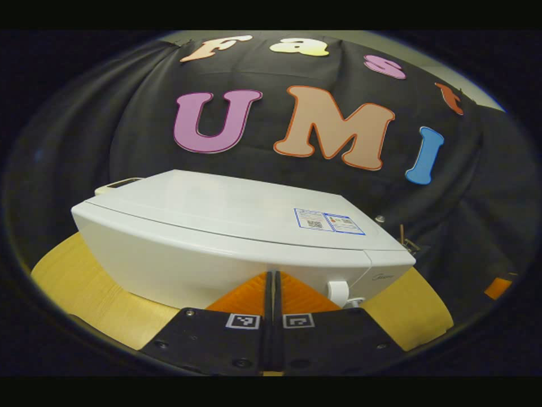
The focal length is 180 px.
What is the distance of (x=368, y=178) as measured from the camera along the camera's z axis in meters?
0.506

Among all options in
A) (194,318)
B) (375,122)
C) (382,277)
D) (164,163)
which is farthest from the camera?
(164,163)

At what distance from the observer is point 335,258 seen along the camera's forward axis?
147 mm

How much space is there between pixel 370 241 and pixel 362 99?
19.50 inches

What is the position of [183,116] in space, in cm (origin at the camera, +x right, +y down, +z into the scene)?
(-30.4, -34.3, 50.2)

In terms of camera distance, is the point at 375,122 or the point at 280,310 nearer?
the point at 280,310

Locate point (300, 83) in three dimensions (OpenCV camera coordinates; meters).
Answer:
(0.086, -0.403, 0.415)

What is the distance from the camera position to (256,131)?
19.24 inches

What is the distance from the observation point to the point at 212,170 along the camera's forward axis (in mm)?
557

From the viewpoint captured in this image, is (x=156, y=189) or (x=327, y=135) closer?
(x=156, y=189)

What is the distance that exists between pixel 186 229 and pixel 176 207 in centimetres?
5.2

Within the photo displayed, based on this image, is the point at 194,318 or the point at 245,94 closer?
the point at 194,318

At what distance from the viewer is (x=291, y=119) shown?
460 mm

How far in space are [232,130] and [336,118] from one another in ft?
1.016

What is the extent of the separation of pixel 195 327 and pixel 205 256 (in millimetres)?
79

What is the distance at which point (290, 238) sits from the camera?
0.168 metres

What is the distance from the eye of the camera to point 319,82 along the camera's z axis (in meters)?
0.404

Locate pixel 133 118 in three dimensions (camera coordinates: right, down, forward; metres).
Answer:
(-0.560, -0.395, 0.490)

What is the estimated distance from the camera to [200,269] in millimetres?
146

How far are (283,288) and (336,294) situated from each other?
0.068 metres

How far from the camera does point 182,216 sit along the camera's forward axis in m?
0.172

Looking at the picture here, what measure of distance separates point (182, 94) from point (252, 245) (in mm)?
656

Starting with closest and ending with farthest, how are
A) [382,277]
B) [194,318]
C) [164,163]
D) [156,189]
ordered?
[194,318]
[382,277]
[156,189]
[164,163]
